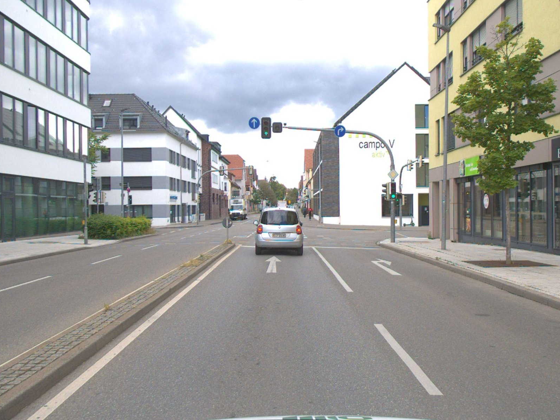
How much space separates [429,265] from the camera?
53.1 feet

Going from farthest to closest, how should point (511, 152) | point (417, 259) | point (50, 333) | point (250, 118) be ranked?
point (250, 118) → point (417, 259) → point (511, 152) → point (50, 333)

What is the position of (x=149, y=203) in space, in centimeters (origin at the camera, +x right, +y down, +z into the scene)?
(-1323, -65, 5780)

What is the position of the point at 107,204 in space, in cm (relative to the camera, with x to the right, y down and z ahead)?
(-1746, -54, 5776)

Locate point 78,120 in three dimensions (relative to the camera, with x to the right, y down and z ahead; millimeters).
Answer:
(-13250, -5602, 37515)

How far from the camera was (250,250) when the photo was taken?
68.9 ft

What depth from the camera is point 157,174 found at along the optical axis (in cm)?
5779

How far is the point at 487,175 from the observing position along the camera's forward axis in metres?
15.4

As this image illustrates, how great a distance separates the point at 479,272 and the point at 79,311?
8909 mm

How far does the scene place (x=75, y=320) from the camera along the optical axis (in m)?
7.80

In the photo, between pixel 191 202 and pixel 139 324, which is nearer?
pixel 139 324

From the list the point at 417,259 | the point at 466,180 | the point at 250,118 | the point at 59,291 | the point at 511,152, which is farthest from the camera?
the point at 250,118

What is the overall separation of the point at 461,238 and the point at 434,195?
5051 mm

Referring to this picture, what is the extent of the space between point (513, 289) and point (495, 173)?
522 cm

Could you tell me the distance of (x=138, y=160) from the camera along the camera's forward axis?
190 ft

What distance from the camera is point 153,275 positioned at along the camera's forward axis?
43.1 feet

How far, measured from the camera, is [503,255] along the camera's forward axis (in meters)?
17.2

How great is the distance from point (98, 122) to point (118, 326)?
54.3 meters

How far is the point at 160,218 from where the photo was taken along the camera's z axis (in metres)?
57.8

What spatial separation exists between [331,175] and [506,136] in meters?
43.6

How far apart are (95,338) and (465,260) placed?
41.1 feet

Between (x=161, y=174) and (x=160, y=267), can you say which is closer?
(x=160, y=267)

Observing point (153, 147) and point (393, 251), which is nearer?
point (393, 251)
